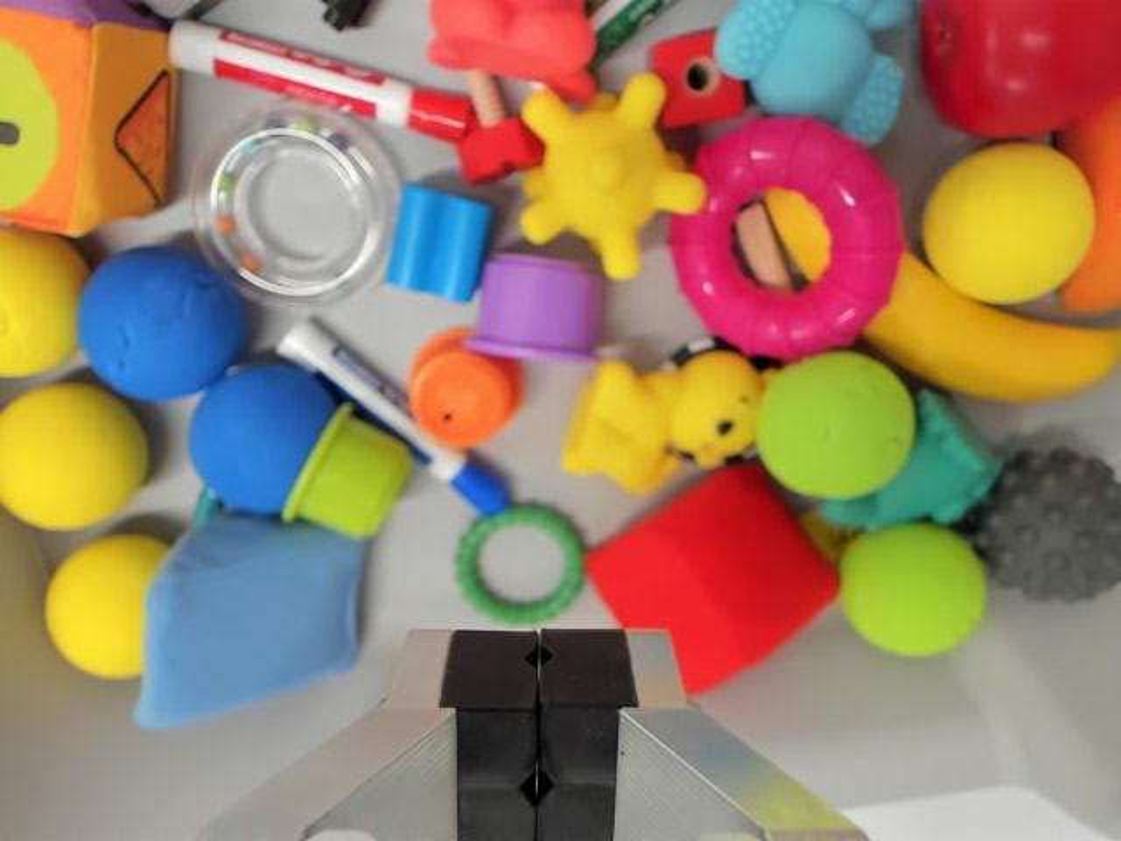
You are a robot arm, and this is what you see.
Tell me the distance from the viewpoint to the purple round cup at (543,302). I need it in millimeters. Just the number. 344
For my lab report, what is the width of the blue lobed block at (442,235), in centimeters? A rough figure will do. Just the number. 4
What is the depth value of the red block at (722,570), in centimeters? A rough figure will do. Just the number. 37
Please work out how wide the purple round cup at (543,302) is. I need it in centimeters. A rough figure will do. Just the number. 5
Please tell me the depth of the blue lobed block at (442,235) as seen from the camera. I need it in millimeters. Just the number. 354
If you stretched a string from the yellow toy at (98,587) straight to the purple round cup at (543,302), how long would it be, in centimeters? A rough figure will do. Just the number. 23
